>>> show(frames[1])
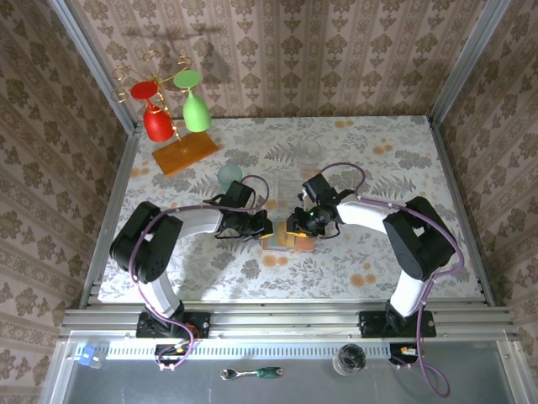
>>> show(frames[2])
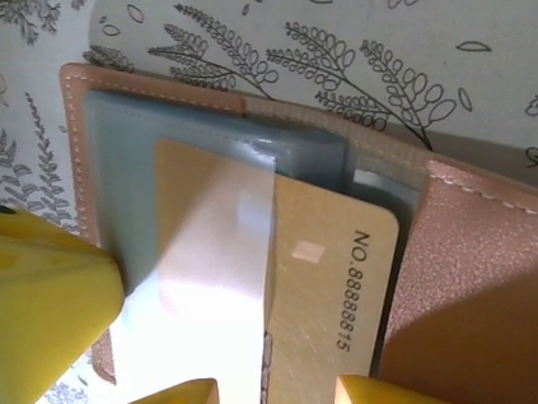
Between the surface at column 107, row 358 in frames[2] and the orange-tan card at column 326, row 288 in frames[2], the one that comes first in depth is the orange-tan card at column 326, row 288 in frames[2].
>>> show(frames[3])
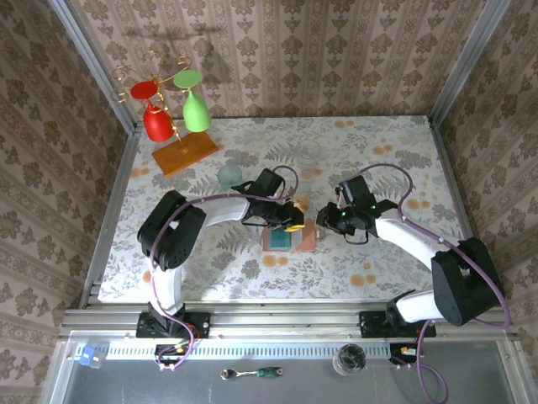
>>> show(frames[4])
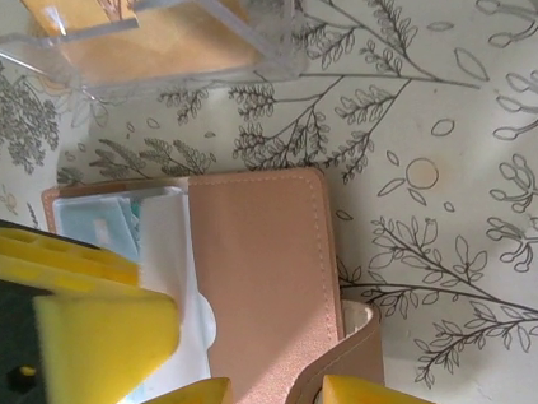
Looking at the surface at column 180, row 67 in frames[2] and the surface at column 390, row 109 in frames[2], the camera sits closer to the surface at column 390, row 109 in frames[2].
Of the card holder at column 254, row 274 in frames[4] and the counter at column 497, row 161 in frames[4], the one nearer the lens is the counter.
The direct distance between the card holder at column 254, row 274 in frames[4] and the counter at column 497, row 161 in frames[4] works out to 7.9 centimeters.
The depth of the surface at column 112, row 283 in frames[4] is 13.2 centimeters.
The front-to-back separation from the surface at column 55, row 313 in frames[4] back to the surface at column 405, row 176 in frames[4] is 3.7 centimeters.
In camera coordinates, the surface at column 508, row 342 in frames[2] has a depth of 7.2 centimeters.
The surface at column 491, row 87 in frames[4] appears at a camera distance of 12.6 centimeters.
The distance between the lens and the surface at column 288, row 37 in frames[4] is 15.5 centimeters.
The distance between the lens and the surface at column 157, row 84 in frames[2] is 11.6 centimeters.
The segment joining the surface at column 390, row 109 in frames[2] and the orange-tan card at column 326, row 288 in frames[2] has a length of 3.4 centimeters.
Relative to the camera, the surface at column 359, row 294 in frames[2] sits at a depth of 8.6 centimeters.
